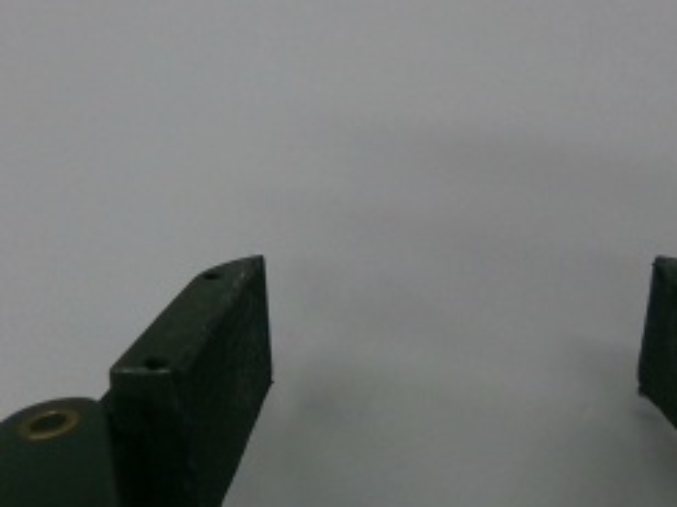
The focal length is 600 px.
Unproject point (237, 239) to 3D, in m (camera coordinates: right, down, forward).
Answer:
(-0.021, -0.003, 0.133)

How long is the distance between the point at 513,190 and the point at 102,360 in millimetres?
92

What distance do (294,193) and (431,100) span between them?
4.4 centimetres

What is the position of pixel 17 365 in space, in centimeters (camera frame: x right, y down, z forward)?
(-6.1, 2.2, 12.2)

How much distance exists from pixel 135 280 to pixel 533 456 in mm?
87

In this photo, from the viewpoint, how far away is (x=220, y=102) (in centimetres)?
15.9

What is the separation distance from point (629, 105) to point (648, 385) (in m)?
0.07

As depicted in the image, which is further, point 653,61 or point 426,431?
point 653,61

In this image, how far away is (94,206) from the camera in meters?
0.14

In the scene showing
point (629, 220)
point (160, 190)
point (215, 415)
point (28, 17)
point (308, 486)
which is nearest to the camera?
point (215, 415)

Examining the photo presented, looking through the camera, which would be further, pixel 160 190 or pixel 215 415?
pixel 160 190

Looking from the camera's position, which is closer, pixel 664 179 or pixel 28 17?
pixel 664 179

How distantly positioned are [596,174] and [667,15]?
0.07m

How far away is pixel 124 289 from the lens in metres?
0.13

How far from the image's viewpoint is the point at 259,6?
18.1 cm

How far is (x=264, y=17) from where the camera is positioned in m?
0.18

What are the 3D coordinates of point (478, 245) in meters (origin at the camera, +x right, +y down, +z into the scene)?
(0.030, -0.002, 0.124)

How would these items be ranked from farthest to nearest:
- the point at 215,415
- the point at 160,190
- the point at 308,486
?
the point at 160,190 > the point at 308,486 > the point at 215,415

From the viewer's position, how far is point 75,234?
5.48 inches

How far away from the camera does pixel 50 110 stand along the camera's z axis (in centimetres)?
16.4

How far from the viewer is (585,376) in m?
0.10

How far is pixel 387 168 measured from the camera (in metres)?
0.14

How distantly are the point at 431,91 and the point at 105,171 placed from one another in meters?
0.08
